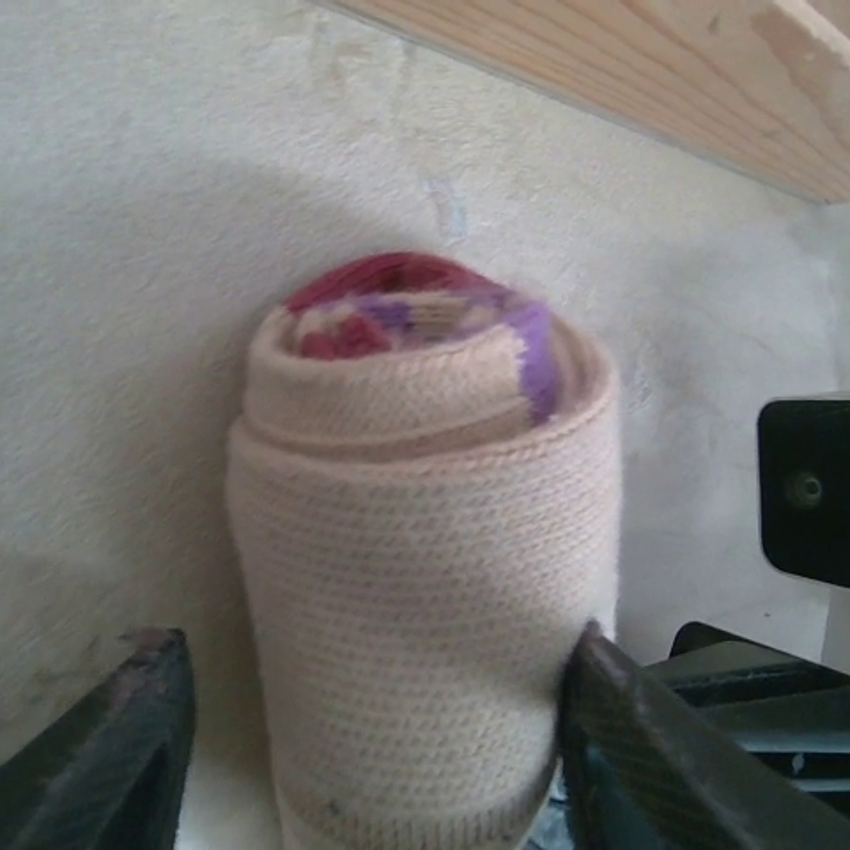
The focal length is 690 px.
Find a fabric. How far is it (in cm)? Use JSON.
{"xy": [425, 479], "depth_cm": 7.9}
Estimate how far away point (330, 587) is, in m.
0.085
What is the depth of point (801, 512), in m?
0.154
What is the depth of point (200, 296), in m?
0.108
